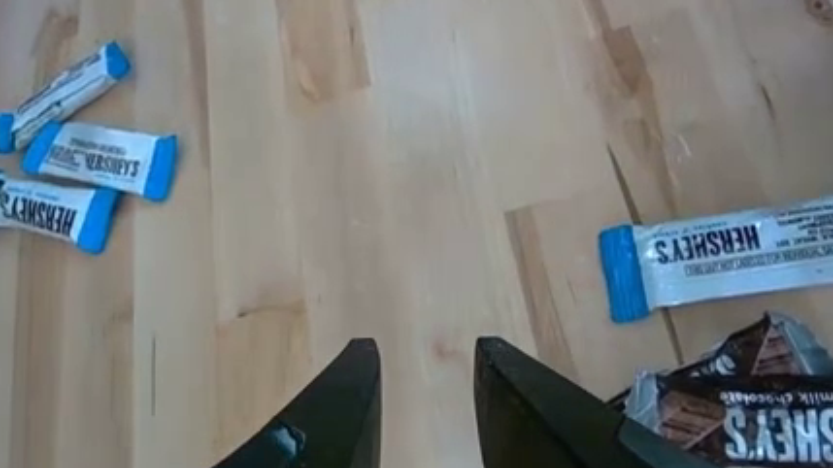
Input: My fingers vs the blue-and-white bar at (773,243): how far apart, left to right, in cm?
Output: Roughly 11.2 cm right.
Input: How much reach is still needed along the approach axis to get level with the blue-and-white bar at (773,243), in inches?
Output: It's 3.6 in.
